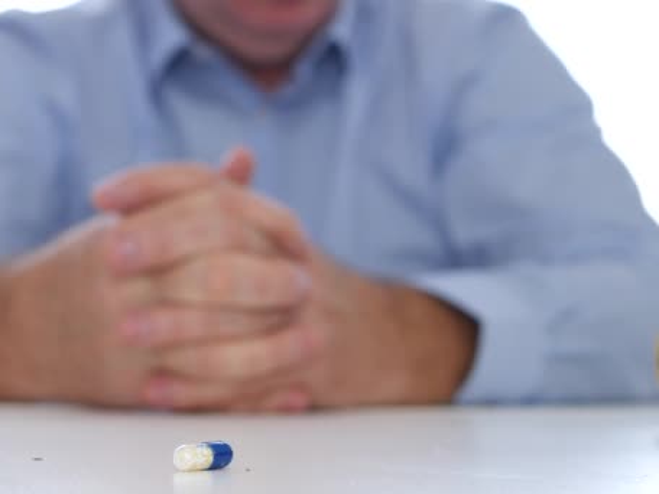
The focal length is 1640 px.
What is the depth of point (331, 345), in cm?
75.5
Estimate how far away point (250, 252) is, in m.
0.736
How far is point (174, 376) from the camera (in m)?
0.723
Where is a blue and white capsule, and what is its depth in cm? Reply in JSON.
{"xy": [203, 457], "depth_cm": 50.4}
